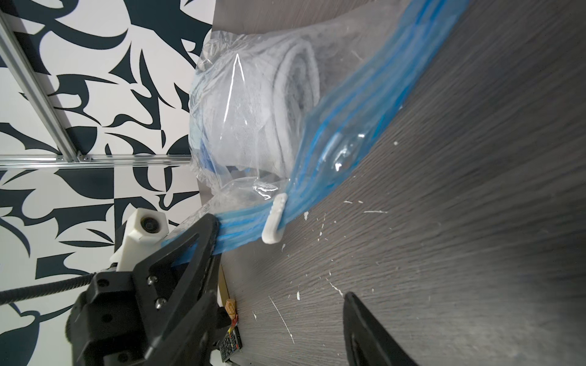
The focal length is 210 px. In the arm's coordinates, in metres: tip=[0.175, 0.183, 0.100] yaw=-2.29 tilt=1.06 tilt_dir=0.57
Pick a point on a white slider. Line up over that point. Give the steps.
White slider: at (274, 222)
Going straight down, the gripper lands at: (409, 249)
Offset right in the image ≈ -0.034 m
Offset up in the image ≈ 0.024 m
Image right, in the arm's axes = (cos(yaw), sin(yaw)) = (cos(-2.29), sin(-2.29)) = (-0.659, -0.752)
Image up, in the arm's axes = (-sin(yaw), cos(yaw)) = (0.752, -0.659)
Move = offset right × image right + offset up × image up = -0.034 × (-0.659, -0.752) + 0.024 × (0.752, -0.659) = (0.040, 0.010) m
Target = tip + move = (0.175, 0.183) + (0.040, 0.010) = (0.215, 0.193) m
Length of the move = √(0.040² + 0.010²) = 0.041 m
Lined up before the move (within 0.02 m)? 0.041 ≥ 0.02, so no
